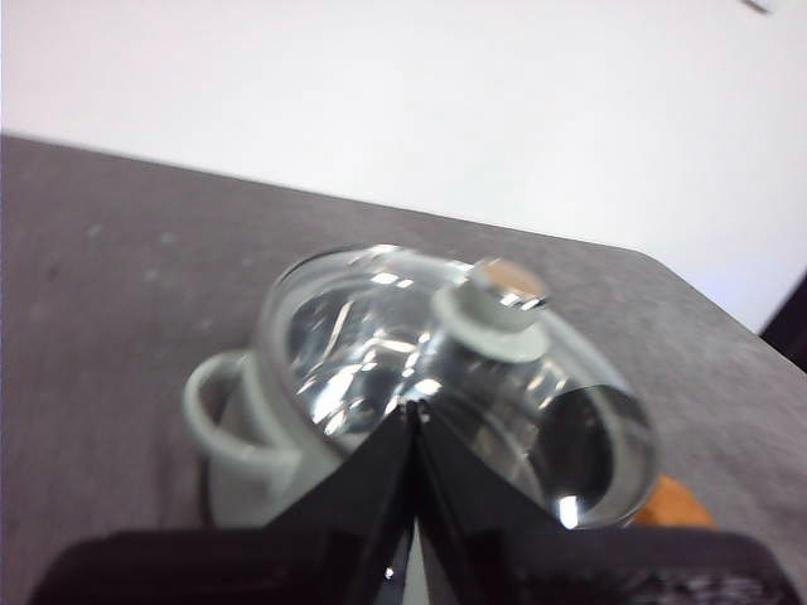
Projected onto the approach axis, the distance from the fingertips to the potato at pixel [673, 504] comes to 25.6 cm.
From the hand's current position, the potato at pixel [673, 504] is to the right.
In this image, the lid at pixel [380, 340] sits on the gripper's left.
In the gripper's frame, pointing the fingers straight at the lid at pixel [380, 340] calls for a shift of 2.4 cm left and 9.8 cm down.
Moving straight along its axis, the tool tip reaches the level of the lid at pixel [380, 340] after 26.1 cm.
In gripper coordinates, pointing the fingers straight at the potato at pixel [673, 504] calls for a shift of 20.6 cm right and 23.7 cm down.
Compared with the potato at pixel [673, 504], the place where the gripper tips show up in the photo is higher.
